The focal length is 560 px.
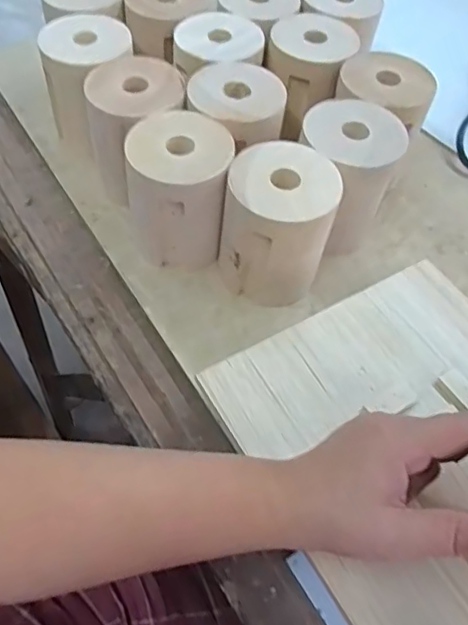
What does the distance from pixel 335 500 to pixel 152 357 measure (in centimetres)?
19.1

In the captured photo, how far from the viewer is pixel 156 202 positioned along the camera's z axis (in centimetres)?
39.8

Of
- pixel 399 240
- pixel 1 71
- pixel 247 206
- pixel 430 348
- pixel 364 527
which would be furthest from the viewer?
pixel 1 71

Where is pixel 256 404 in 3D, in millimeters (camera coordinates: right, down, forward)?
(13, 60, 376)

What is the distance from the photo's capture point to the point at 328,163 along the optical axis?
1.313 ft

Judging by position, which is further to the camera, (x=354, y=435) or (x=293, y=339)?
(x=293, y=339)

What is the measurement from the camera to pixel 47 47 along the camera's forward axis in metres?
0.452

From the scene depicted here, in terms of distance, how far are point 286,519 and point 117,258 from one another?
0.854 feet

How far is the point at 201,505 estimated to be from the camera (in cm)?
28.8

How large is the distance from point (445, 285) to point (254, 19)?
0.960 ft

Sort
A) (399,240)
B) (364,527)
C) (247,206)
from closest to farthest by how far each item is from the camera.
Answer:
(364,527)
(247,206)
(399,240)

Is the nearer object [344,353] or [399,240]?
[344,353]

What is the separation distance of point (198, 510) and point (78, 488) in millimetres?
61

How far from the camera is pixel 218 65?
456 mm

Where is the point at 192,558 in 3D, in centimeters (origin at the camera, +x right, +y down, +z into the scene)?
(-2.3, 12.6, 29.6)

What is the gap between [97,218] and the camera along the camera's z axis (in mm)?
481

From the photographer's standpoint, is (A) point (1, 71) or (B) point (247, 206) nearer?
(B) point (247, 206)

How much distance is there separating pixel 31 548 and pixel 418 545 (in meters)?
0.184

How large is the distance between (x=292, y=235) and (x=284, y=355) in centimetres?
8.4

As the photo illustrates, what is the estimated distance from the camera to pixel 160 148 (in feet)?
1.296

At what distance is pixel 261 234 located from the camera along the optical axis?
38.2 cm

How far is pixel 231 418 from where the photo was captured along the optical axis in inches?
14.49

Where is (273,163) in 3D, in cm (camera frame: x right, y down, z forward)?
(2.7, -10.7, 39.4)
